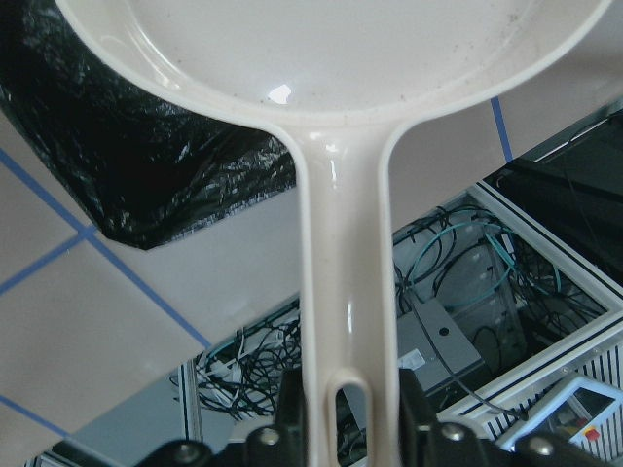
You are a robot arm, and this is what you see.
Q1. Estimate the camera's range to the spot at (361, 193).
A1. 16.0 centimeters

